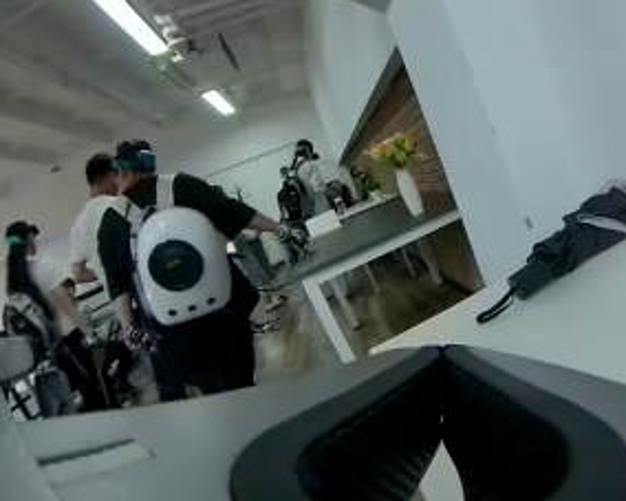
How far is pixel (197, 82) beyond pixel (400, 82) as seen from the camera in metres? Return JSON. -> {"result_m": 2.68}
How far is pixel (142, 113) beyond pixel (351, 126) as seen from the camera in metres? Return JSON. -> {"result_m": 2.22}
How far is pixel (369, 276) beyond pixel (490, 137) as seen from the camera in metres? Return JSON. -> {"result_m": 2.85}
Is the gap between the camera and pixel (585, 131) smaller than 0.36 m? Return JSON. -> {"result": false}
